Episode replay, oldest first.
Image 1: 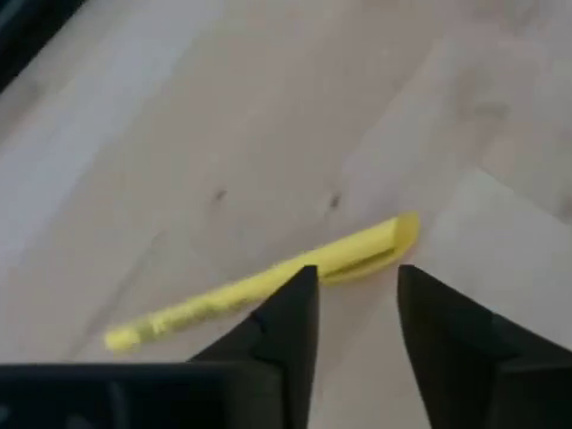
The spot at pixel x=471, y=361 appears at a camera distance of 0.061 meters.
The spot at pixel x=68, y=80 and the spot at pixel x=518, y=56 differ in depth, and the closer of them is the spot at pixel x=518, y=56.
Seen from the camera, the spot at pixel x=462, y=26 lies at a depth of 0.174 meters.
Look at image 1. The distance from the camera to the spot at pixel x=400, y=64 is 0.175 meters.
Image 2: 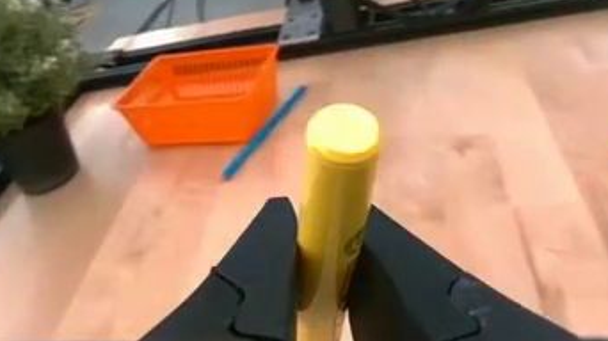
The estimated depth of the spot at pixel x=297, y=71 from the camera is 0.670 meters.
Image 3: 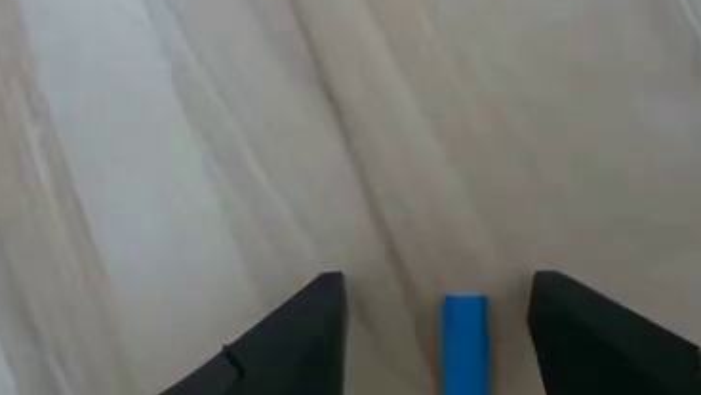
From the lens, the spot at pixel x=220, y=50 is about 0.113 meters away.
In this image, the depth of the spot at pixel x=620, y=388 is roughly 0.073 meters.
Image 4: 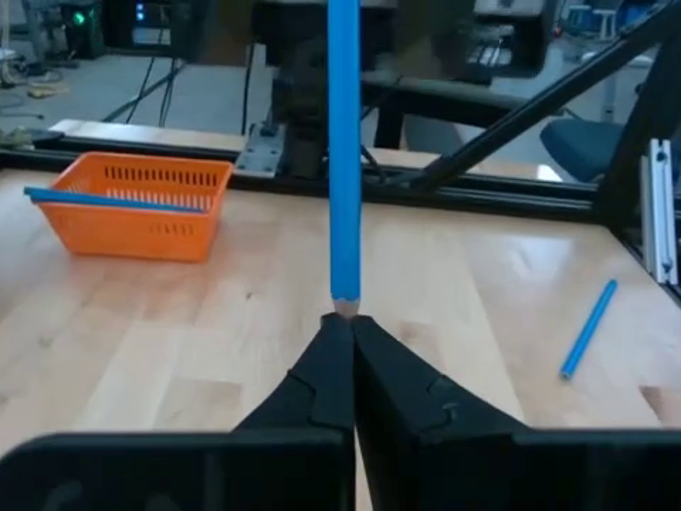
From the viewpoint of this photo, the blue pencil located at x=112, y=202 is 0.373 meters away.
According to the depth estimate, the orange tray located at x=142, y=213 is 0.370 meters from the camera.
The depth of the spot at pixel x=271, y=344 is 0.340 meters.
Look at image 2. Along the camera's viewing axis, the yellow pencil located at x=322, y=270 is 0.088 meters out.
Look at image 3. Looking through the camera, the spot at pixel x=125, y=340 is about 0.110 meters away.
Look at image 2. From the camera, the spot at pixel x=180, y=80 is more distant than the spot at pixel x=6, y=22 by 0.189 meters.
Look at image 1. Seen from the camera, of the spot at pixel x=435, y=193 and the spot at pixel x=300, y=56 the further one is the spot at pixel x=300, y=56.
